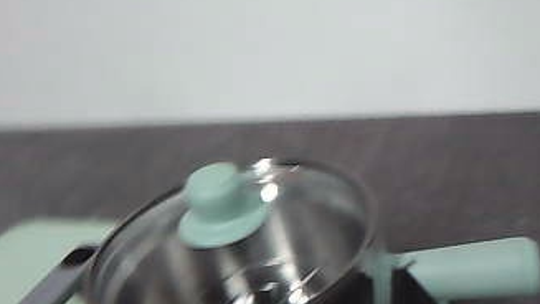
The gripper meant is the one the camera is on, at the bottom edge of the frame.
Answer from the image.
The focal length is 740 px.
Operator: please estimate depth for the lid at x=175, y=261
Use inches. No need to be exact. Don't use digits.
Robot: seventeen inches
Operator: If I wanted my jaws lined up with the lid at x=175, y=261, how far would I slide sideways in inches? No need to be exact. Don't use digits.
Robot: five inches to the left
